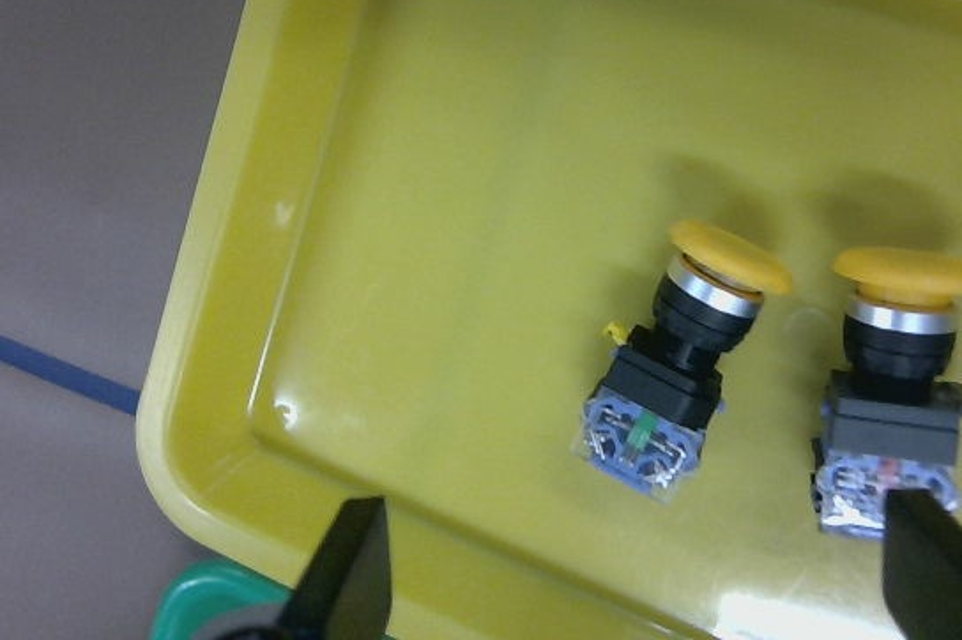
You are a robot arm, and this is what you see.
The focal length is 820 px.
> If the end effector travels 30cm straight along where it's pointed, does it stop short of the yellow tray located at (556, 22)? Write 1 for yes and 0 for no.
0
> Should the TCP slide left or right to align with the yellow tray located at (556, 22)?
It's left for the yellow tray located at (556, 22).
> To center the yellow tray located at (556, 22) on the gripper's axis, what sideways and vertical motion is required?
You'd move 1.7cm to the left and 10.8cm up.
